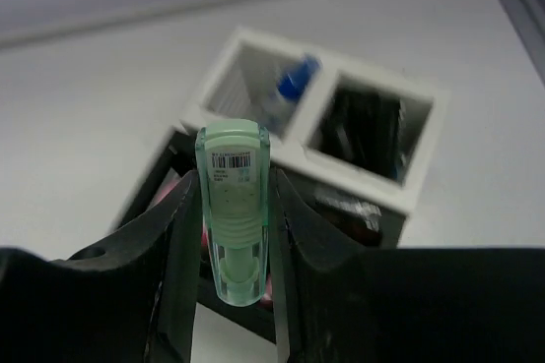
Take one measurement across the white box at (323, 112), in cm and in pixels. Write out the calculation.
True size ≈ 18.2 cm
Edge pixels: (211, 69), (432, 155)
Apparent size = √((432 - 211)² + (155 - 69)²) = 237 px
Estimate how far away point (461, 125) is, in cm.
40.6
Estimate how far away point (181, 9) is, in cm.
54.7
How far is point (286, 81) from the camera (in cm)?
32.4
